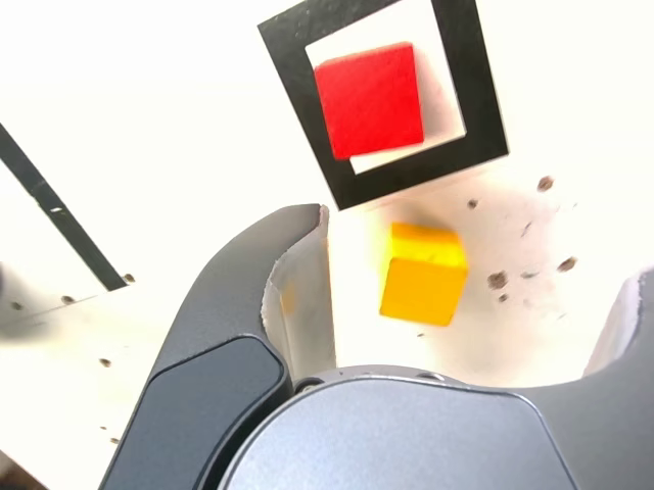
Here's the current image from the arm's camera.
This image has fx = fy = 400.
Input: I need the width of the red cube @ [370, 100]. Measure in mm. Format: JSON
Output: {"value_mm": 40}
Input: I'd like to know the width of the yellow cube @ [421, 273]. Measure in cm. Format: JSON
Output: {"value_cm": 4.2}
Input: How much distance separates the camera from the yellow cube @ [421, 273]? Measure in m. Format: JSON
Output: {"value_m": 0.203}
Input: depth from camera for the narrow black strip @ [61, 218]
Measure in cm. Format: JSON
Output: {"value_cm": 27.0}
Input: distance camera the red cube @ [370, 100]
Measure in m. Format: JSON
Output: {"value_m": 0.166}
